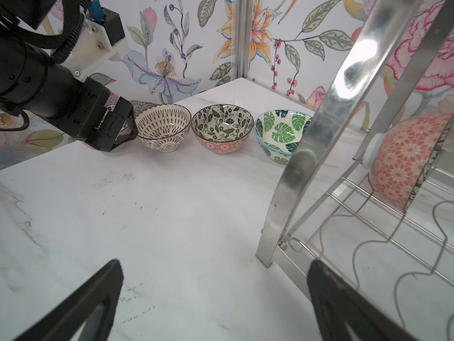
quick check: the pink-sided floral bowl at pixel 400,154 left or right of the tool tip right
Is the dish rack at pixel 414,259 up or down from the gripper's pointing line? down
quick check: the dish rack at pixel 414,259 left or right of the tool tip right
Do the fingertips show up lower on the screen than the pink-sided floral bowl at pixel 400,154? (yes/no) yes
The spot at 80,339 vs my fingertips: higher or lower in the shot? lower
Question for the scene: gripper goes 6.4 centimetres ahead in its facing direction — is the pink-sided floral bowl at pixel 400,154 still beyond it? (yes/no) yes
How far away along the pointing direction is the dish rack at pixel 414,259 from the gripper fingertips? 3.9 inches
